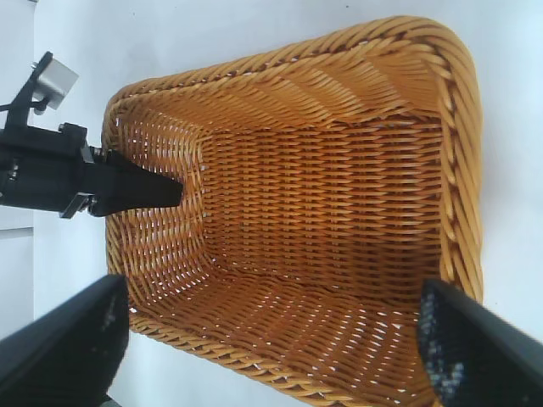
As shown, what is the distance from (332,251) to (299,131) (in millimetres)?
91

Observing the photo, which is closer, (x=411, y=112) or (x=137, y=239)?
(x=411, y=112)

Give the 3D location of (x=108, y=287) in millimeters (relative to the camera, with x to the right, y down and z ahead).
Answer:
(-41, 23, 107)

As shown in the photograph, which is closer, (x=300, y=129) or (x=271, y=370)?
(x=271, y=370)

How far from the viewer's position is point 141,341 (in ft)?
1.509

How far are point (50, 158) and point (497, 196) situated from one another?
275 millimetres

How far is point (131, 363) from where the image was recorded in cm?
47.4

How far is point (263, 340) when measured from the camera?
27.7cm

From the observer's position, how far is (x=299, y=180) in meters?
0.324

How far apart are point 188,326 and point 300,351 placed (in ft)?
0.304

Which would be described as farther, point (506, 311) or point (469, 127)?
point (506, 311)

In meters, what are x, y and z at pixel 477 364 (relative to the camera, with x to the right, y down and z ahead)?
(0.043, 0.036, 0.093)

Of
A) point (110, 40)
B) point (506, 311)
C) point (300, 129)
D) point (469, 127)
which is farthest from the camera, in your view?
point (110, 40)

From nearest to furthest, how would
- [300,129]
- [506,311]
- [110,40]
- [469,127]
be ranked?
1. [469,127]
2. [506,311]
3. [300,129]
4. [110,40]

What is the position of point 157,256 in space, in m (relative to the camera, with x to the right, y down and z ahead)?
(-0.100, 0.054, 0.372)

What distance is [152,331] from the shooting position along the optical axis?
1.062ft

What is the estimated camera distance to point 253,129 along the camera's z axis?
348 millimetres

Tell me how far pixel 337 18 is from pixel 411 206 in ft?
0.463

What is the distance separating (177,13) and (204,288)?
0.252 m

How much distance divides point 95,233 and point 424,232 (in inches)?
15.14

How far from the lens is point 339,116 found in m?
0.286

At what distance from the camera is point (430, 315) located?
0.114m

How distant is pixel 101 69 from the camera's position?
1.595 feet
